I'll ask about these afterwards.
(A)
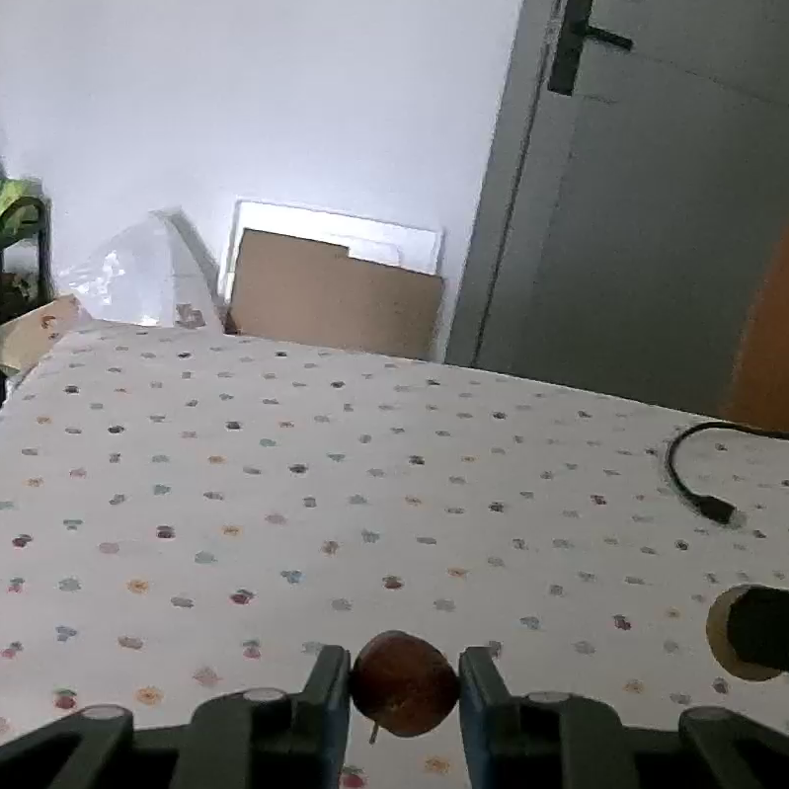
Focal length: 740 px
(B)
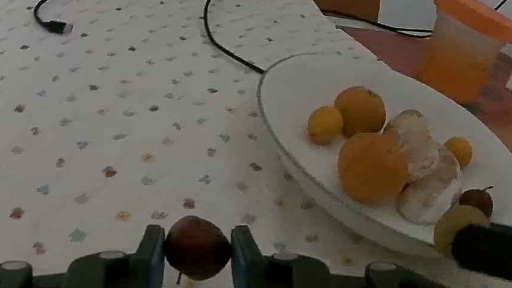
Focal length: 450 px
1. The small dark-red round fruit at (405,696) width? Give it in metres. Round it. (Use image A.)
Around 0.02 meters.
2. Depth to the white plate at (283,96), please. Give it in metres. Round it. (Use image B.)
Around 0.30 meters.
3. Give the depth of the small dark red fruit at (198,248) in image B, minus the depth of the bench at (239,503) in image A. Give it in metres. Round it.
-0.16 meters.
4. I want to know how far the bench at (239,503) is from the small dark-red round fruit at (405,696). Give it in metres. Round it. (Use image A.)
Around 0.18 meters.
